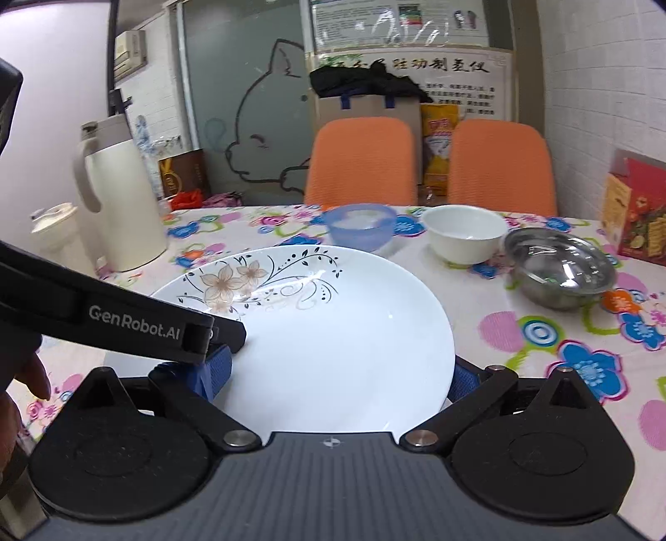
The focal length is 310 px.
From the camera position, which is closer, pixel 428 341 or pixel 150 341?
pixel 150 341

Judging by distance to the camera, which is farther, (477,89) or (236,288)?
(477,89)

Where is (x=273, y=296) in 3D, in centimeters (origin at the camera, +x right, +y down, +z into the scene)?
(-3.6, 1.5, 18.6)

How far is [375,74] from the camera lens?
108.5cm

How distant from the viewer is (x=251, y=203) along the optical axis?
1746 mm

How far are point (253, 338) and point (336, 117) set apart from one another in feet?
3.93

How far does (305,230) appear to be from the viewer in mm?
497

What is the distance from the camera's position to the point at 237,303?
18.5cm

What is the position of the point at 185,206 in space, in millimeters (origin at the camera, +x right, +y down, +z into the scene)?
(-756, -335, 1436)

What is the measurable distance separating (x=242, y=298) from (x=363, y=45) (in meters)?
1.41

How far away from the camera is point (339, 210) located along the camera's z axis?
1.472ft

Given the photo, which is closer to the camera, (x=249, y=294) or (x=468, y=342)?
(x=249, y=294)

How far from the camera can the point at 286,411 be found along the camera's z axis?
12.9 cm

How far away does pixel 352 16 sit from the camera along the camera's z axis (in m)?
1.05

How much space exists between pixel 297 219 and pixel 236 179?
1.32 meters

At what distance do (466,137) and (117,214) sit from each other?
0.93 m

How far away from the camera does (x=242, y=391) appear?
0.448ft

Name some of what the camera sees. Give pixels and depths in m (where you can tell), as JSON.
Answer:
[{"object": "blue bowl", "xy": [359, 227]}, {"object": "cream thermos jug", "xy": [124, 199], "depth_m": 0.398}, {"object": "white bowl", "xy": [464, 232]}, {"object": "red box", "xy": [637, 217]}, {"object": "steel bowl", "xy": [559, 266], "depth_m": 0.298}]
